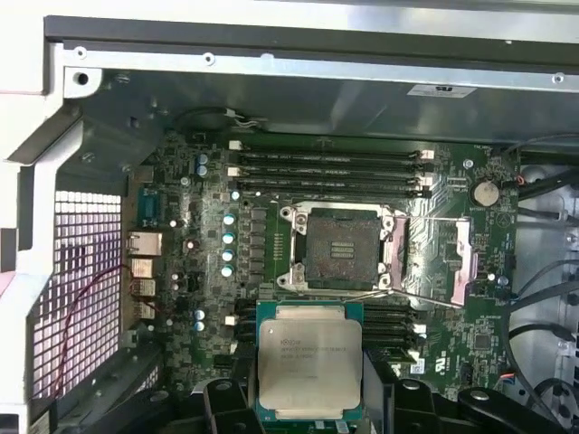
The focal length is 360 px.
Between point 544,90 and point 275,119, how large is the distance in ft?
0.53

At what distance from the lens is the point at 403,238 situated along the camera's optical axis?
0.29 metres

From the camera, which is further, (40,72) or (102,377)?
(102,377)

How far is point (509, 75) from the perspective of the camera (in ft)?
0.47

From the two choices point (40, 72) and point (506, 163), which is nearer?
point (40, 72)

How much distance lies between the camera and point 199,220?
0.29 meters

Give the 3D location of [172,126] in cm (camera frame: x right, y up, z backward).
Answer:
(-9.6, 7.8, -29.2)

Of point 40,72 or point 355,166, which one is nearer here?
point 40,72

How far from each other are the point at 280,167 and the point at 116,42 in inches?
6.52

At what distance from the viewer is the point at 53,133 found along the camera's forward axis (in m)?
0.15

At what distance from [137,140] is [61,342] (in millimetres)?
119

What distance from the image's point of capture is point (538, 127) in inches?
9.53

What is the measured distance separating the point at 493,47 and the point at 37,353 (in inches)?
9.22

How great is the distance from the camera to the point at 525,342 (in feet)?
1.02

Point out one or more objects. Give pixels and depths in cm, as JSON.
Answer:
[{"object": "socket", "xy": [339, 249], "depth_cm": 29.1}, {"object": "cpu", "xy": [309, 361], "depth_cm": 14.5}]

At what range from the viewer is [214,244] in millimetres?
294

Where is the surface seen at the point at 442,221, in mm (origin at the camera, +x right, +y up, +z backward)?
(127, 0, -294)

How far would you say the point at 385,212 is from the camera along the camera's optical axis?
29.3cm
